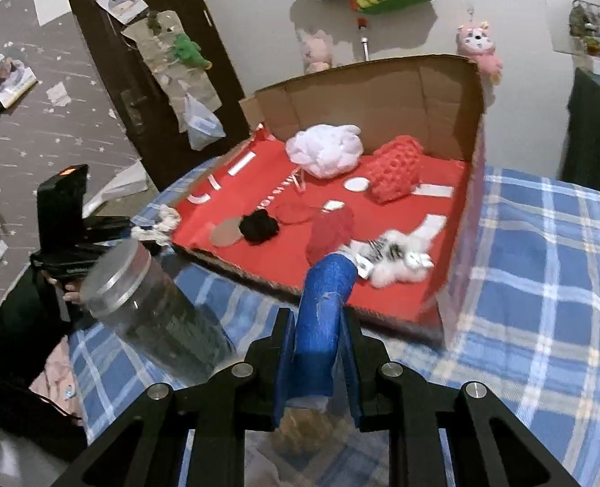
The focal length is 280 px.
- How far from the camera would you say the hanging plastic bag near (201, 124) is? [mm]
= 1318
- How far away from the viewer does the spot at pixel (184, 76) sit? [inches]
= 49
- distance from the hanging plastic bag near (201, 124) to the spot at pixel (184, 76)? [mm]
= 329
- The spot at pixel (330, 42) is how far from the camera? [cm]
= 107
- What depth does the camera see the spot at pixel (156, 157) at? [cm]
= 128
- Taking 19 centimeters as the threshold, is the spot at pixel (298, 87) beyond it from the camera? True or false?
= true
